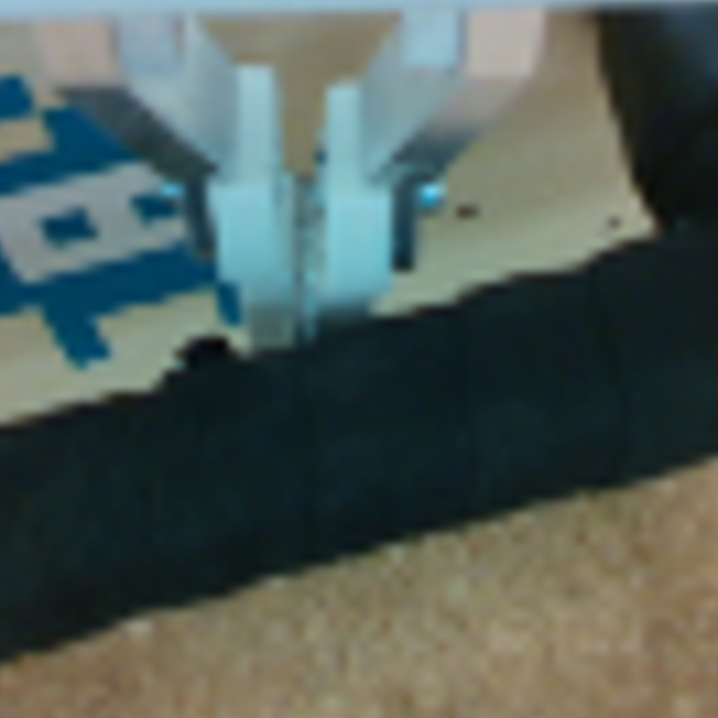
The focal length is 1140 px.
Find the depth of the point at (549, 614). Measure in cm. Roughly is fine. 28 centimeters
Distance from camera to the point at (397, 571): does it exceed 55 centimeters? nope
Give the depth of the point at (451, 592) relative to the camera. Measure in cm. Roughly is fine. 28 centimeters
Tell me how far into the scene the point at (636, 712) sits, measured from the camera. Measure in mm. 268 millimeters
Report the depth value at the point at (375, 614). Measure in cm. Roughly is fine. 28 centimeters
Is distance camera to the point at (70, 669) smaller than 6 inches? nope
